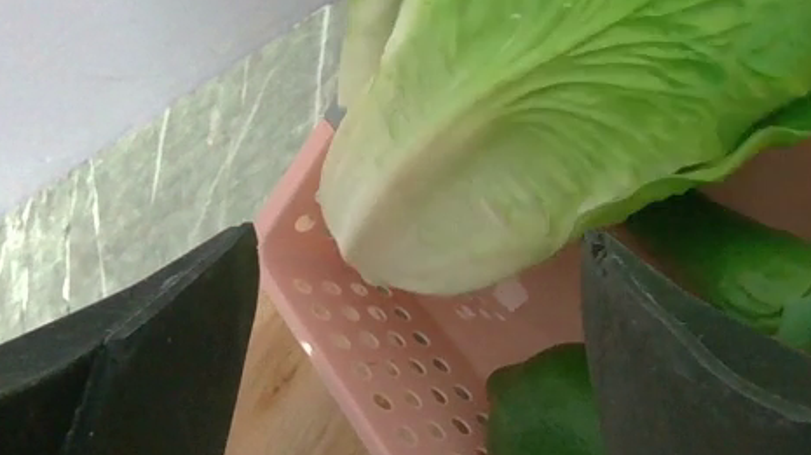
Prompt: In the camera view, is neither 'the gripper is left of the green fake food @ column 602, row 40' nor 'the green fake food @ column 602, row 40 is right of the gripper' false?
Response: yes

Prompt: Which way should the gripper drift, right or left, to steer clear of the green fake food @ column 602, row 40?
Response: left

